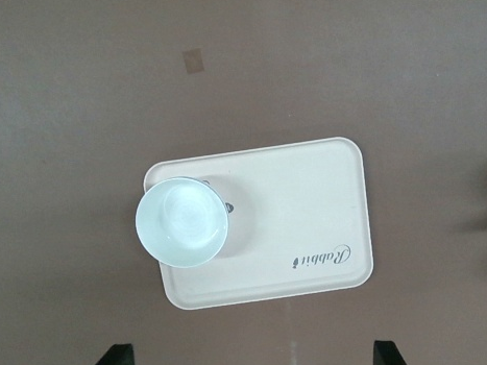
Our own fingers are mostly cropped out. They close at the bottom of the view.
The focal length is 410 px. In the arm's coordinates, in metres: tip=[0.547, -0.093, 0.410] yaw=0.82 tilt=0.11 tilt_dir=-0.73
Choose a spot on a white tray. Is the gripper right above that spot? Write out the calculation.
White tray: at (300, 237)
Going straight down, the gripper lands at: (273, 184)
Error right in the picture ≈ 0.038 m
Error up in the picture ≈ -0.078 m
Picture right, in the arm's axes = (cos(yaw), sin(yaw)) = (cos(0.82), sin(0.82)) = (0.682, 0.731)
Picture up, in the arm's axes = (-sin(yaw), cos(yaw)) = (-0.731, 0.682)
Move = error right × picture right + error up × picture up = 0.038 × (0.682, 0.731) + (-0.078) × (-0.731, 0.682) = (0.083, -0.025) m
Target = tip + move = (0.547, -0.093) + (0.083, -0.025) = (0.630, -0.118) m
Distance to move = √(0.083² + (-0.025)²) = 0.087 m
Lined up (within 0.02 m)? 0.087 ≥ 0.02, so no
